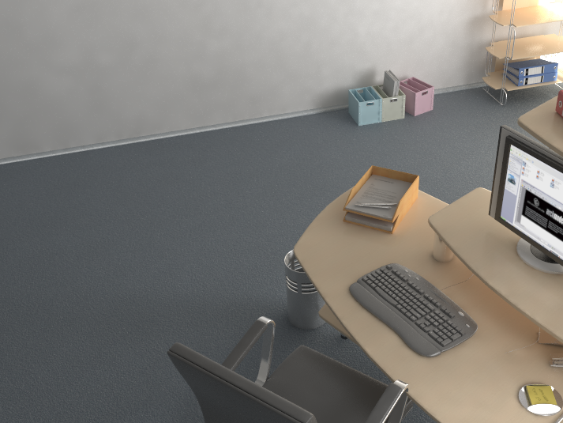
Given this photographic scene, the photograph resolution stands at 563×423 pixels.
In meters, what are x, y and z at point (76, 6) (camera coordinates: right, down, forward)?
(-1.38, -1.38, 4.73)

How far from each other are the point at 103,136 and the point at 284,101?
55.6 inches

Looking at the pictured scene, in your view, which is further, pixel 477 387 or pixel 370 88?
pixel 370 88

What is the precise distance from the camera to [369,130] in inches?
207

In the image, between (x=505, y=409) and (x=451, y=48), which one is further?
(x=451, y=48)

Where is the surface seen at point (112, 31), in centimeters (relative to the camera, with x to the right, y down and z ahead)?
(-117, -125, 487)

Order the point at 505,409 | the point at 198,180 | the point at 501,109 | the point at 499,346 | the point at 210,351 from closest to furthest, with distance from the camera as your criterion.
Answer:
the point at 505,409 < the point at 499,346 < the point at 210,351 < the point at 198,180 < the point at 501,109

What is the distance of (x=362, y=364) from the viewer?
131 inches

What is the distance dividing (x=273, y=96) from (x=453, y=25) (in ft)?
4.91

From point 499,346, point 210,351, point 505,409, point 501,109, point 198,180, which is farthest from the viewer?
point 501,109

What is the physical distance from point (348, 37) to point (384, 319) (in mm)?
3280

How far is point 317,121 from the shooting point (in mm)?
5441

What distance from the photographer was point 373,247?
113 inches

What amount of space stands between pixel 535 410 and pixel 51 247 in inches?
121

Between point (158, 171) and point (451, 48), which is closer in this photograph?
point (158, 171)

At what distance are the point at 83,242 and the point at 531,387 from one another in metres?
2.92

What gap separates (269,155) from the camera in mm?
5042

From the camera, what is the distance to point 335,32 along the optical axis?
5256mm

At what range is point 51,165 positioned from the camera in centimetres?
511

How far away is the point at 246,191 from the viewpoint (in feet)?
15.3

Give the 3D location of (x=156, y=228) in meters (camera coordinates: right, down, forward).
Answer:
(-0.78, 0.11, 4.36)

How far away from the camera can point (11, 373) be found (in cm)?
340

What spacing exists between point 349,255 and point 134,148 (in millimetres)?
2860
